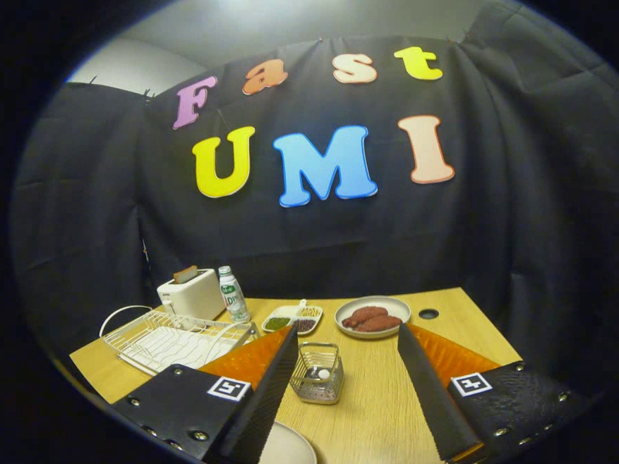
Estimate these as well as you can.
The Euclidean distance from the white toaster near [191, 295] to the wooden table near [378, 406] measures 0.557 m.
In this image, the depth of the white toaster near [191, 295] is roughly 0.577 m.
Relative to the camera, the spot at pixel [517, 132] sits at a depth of 0.481 m.
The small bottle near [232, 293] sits 0.610 m from the camera.
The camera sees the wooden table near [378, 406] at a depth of 0.249 m.
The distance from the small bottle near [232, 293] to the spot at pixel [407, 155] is 0.759 m.
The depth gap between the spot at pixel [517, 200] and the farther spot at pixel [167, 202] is 0.385 m.
